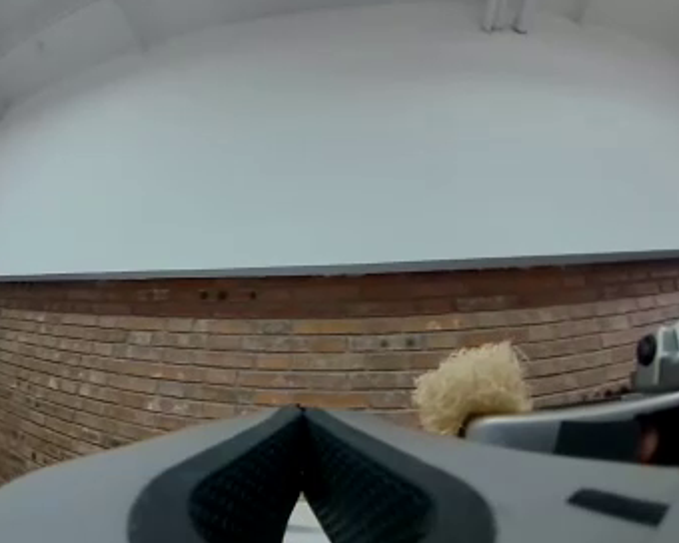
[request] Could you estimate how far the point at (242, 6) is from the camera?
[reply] Along the camera's viewing axis, the point at (242, 6) is 1.44 metres out.
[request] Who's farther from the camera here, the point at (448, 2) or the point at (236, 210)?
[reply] Between the point at (448, 2) and the point at (236, 210), the more distant from the lens is the point at (448, 2).
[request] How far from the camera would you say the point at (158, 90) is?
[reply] The camera is separated from the point at (158, 90) by 1.31 metres.
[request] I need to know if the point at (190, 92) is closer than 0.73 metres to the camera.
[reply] nope
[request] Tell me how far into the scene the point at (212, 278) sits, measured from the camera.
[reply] From the lens, the point at (212, 278) is about 1.07 metres away.
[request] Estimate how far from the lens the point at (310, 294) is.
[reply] The depth of the point at (310, 294) is 1.03 metres.
